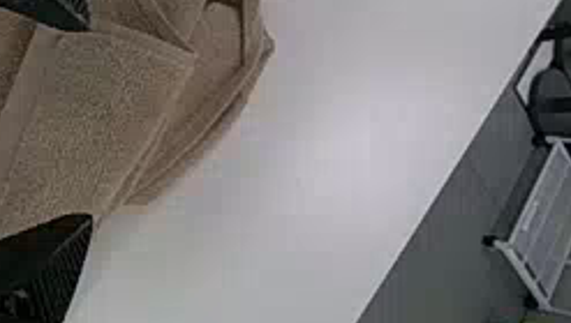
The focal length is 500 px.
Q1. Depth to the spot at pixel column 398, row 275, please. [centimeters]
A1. 165.5 centimeters.

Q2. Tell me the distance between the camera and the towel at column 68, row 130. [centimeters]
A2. 28.8 centimeters.

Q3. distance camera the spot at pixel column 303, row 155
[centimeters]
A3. 41.5 centimeters.

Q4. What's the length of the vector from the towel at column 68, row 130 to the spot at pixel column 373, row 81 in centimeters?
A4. 27.2 centimeters.

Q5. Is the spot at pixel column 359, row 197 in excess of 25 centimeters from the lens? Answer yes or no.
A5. Yes.

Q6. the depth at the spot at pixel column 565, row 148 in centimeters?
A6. 215.1 centimeters.

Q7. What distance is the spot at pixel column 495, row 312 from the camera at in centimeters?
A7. 196.5 centimeters.

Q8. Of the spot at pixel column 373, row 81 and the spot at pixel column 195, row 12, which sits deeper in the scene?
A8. The spot at pixel column 373, row 81.

